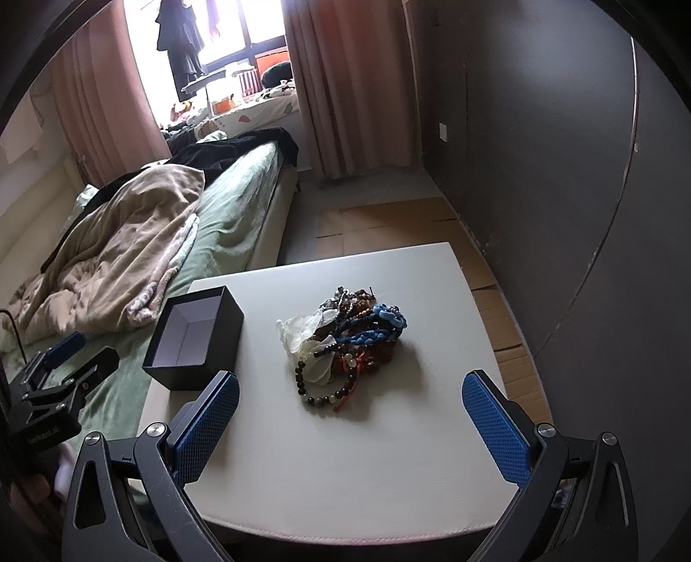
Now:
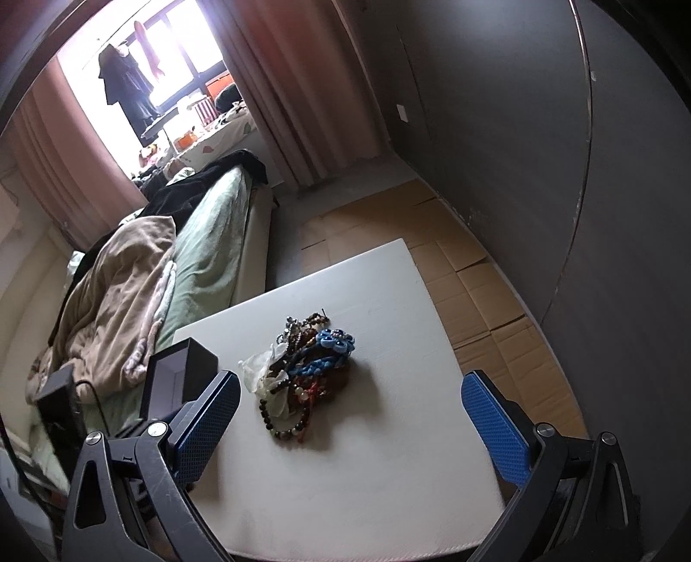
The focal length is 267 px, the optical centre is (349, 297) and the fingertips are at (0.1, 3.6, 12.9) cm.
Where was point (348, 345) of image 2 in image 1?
[403, 322]
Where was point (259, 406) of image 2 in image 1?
[296, 369]
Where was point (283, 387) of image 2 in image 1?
[330, 351]
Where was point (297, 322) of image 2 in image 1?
[347, 293]
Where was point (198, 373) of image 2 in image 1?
[225, 326]
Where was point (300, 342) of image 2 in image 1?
[351, 312]
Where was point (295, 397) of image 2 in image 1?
[340, 364]
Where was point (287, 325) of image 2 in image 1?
[336, 295]
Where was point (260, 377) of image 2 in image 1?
[302, 339]
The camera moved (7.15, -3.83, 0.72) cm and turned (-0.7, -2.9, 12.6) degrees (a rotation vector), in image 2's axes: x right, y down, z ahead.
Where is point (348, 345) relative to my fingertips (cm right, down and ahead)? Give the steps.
In image 1: (403, 322)
Lens distortion: small
With the camera's turn undone = (403, 322) rotated by (0.7, 2.9, -12.6) degrees = (421, 305)
Disparity in x = 421 - 348 = 73 px
Pixels from centre = 421 - 349 = 72 px
Depth = (focal length * move right - pixels from centre * move ahead) / disparity = (267 * 7.15 - 72 * 0.72) / 73 = (1909.05 - 51.84) / 73 = 1857.21 / 73 = 25.4 cm
Right of the camera = (x - centre x) * depth / focal length = (348 - 349) * 25.4 / 267 = -0.1 cm
Down from the camera = (y - centre y) * depth / focal length = (345 - 297) * 25.4 / 267 = 4.6 cm
Offset = (right, down, depth) - fingertips = (-0.1, 4.6, 25.4) - (0.1, 3.6, 12.9) = (-0.2, 1.0, 12.5) cm
If I closed now, would that point be between the fingertips? no
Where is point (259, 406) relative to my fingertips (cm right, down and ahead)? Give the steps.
In image 1: (296, 369)
Lens distortion: too large to triangulate
Estimated depth: about 25.8 cm
Right of the camera: about -9.6 cm
Down from the camera: about 11.7 cm
Offset = (right, down, depth) - fingertips = (-9.6, 11.7, 25.8) - (0.1, 3.6, 12.9) = (-9.7, 8.1, 12.9) cm
If I closed now, would that point be between the fingertips? no
